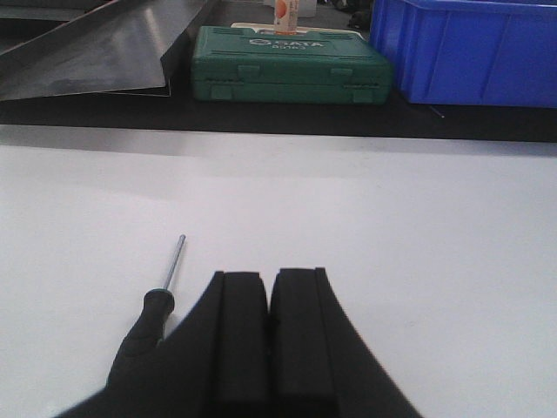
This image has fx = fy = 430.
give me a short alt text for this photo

a robot gripper above a white table with a black-handled tool on it.

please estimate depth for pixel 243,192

It's roughly 55.4 cm from the lens.

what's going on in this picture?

a black gripper points out over a white tabletop with a black-handled tool with a thin metal shaft lying on it, and a green case and a blue bin sit in the background.

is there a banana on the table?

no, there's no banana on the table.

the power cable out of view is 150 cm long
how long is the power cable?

150 cm

